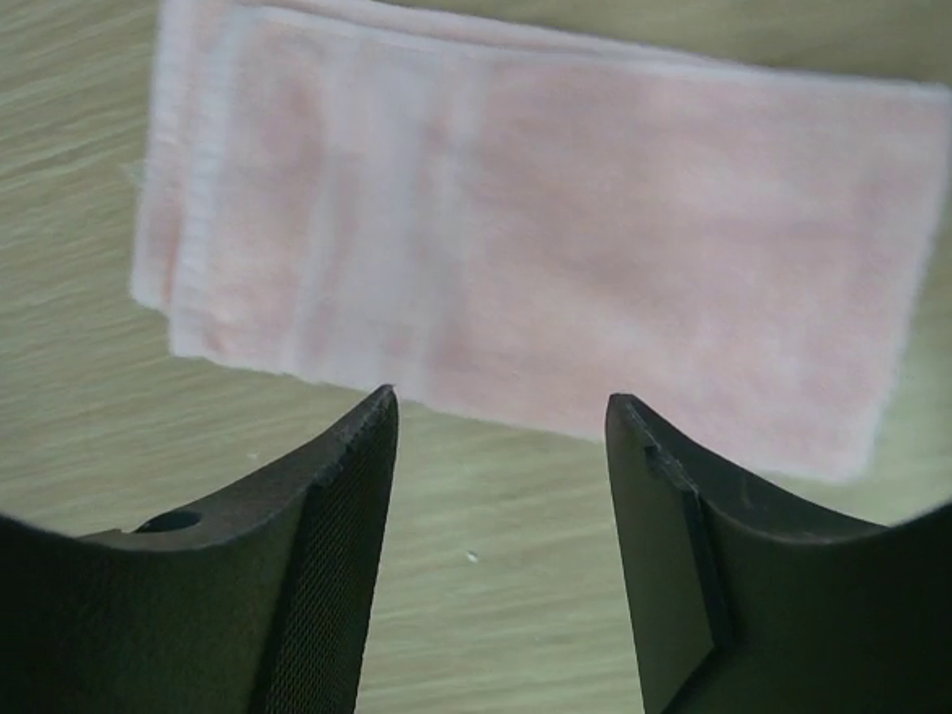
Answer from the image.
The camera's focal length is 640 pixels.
Operator: What forward advance puts the fingertips level with the pink towel seen at column 517, row 234?
A. 10.1 cm
B. 14.4 cm
Robot: B.
Operator: If I wanted my jaws lined up with the pink towel seen at column 517, row 234, how far would I slide sideways? Measure in cm.
Robot: right: 0.3 cm
